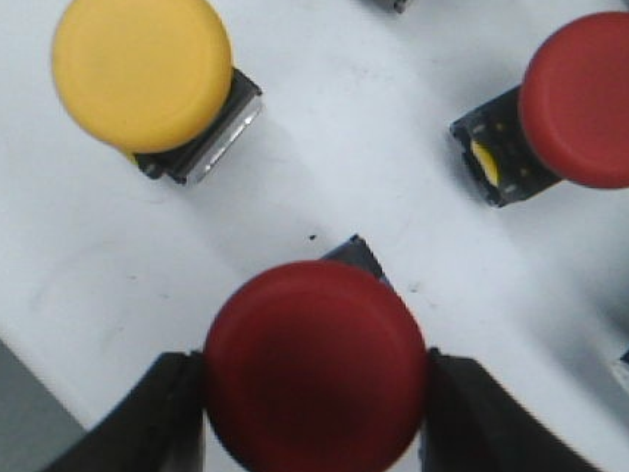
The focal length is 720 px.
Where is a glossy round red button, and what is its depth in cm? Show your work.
Location: (316, 350)
Endpoints: (207, 380), (426, 373)
Span in pixels = sqrt((426 - 207)^2 + (380 - 373)^2) = 219 px
Actual span ≈ 3.7 cm
Distance = focal length * actual span / span in pixels = 720 * 3.7 / 219 = 12.2 cm
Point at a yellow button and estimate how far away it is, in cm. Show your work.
Location: (143, 58)
Endpoints: (53, 62), (231, 62)
Span in pixels = 231 - 53 = 178 px
Actual span ≈ 3.8 cm
Distance = focal length * actual span / span in pixels = 720 * 3.8 / 178 = 15.4 cm
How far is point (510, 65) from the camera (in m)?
0.23
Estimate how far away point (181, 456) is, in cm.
10.3
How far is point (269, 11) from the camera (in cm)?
23.0
